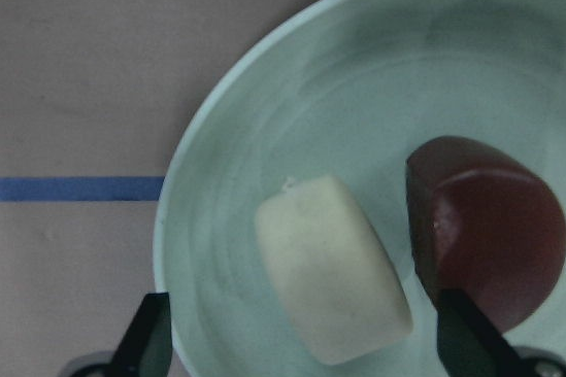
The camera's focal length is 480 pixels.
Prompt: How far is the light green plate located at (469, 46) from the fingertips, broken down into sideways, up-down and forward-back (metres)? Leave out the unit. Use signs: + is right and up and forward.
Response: +0.056, +0.087, +0.008

